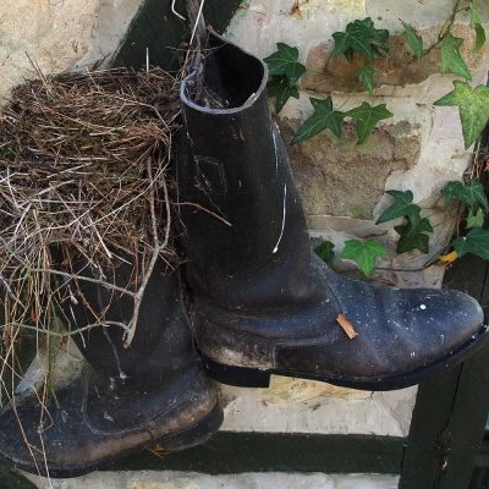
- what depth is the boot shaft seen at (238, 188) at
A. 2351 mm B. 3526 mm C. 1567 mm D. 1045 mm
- D
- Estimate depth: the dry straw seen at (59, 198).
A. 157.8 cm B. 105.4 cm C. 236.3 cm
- B
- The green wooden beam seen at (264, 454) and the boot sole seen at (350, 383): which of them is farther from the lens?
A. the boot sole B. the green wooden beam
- B
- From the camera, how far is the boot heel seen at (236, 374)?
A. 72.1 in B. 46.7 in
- B
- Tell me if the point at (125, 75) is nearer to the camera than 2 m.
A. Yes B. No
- A
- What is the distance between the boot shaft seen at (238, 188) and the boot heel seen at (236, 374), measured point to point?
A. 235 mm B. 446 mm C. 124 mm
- A
